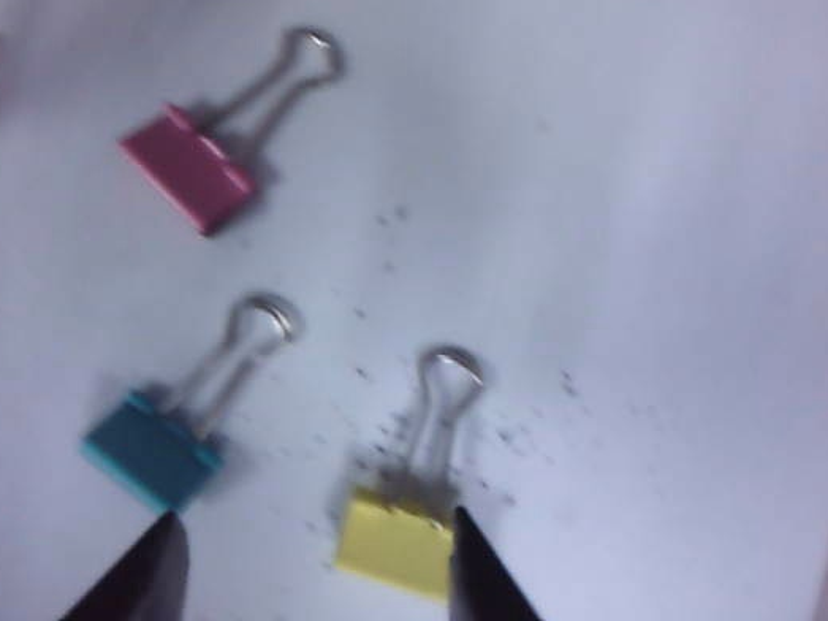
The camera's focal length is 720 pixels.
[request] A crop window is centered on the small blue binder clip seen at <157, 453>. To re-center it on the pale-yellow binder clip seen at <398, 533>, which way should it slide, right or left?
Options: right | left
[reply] right
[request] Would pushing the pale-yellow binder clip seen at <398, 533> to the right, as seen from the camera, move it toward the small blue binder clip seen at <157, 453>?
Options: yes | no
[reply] no
